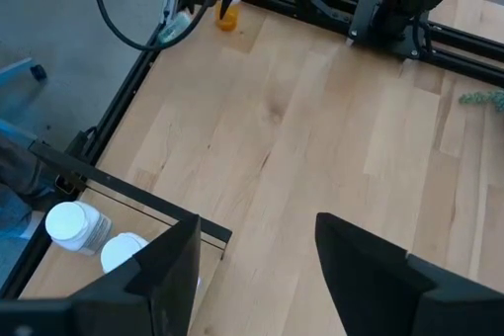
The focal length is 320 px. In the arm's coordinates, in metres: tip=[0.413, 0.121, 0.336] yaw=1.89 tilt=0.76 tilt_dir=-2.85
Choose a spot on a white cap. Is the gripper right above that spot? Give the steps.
White cap: at (65, 221)
Going straight down, the gripper lands at: (228, 291)
Error right in the picture ≈ -0.168 m
Error up in the picture ≈ 0.056 m
Picture right, in the arm's axes = (cos(yaw), sin(yaw)) = (cos(1.89), sin(1.89)) = (-0.314, 0.949)
Picture up, in the arm's axes = (-sin(yaw), cos(yaw)) = (-0.949, -0.314)
Move = error right * picture right + error up * picture up = -0.168 * (-0.314, 0.949) + 0.056 * (-0.949, -0.314) = (0.000, -0.177) m
Target = tip + move = (0.413, 0.121) + (0.000, -0.177) = (0.413, -0.056) m
Length of the move = sqrt(0.000^2 + (-0.177)^2) = 0.177 m
Lined up (within 0.02 m)? 0.177 >= 0.02, so no
